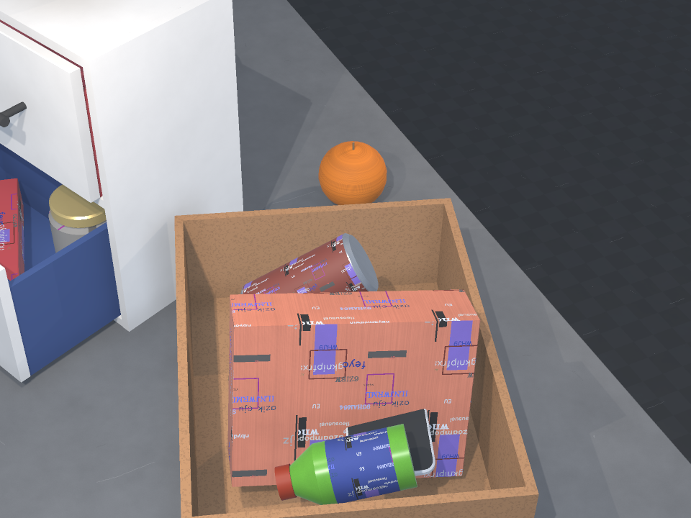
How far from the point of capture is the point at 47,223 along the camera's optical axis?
1.414 m

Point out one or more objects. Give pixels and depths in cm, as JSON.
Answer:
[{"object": "box", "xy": [345, 372], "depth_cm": 106.6}]

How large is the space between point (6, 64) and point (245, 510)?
0.491 meters

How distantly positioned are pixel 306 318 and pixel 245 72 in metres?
0.725

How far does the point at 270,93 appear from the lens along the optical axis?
165.1cm

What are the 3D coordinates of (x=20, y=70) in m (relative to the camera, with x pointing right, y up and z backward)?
(-0.313, 0.182, -1.140)

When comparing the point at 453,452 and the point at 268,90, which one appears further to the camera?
the point at 268,90

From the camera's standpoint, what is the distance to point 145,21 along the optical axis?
3.684 feet

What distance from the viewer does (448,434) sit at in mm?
1112

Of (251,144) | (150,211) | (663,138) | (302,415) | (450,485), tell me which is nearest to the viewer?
(302,415)

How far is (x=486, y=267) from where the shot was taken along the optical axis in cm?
138.9

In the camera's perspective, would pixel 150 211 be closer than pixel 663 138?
Yes

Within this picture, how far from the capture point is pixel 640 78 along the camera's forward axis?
2.826 m

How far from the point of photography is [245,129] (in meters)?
1.587

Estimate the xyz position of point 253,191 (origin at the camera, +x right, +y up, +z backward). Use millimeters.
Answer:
(-116, 85, -1488)

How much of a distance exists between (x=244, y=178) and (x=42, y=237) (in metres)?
0.266

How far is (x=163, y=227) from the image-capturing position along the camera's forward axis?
1.263 m

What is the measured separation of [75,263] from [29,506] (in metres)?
0.247
